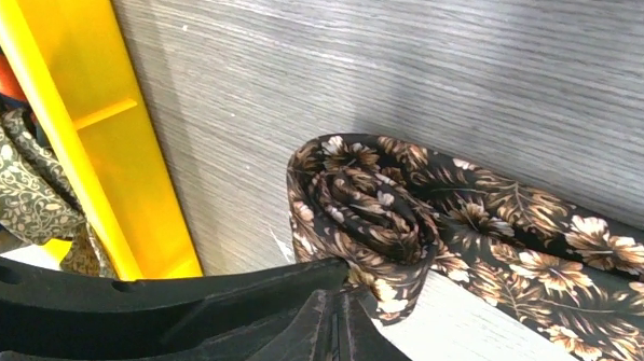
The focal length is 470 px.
**Along the approach axis only, how far from the fingertips to the yellow bin at (51, 18)?
[1] 0.255 m [2] 0.144 m [3] 0.081 m [4] 0.046 m**
[2] 0.144 m

**Where does the yellow bin at (51, 18) sit, left or right, with respect to the gripper?
[1] left [2] right**
[1] left

